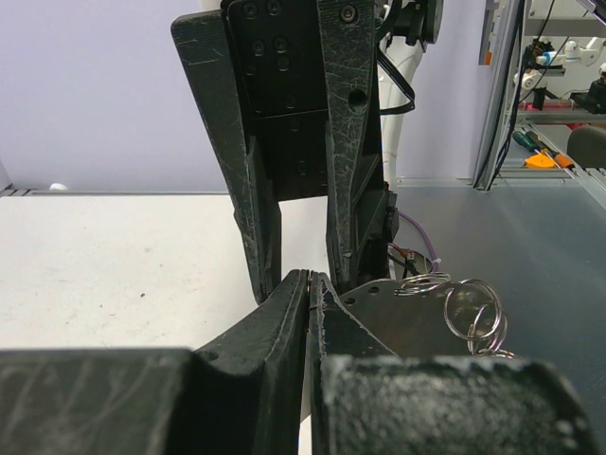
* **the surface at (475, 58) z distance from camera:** 73 cm.
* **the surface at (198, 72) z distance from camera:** 17 cm.
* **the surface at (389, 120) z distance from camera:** 51 cm.
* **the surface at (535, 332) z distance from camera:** 52 cm.
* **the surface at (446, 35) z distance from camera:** 71 cm.
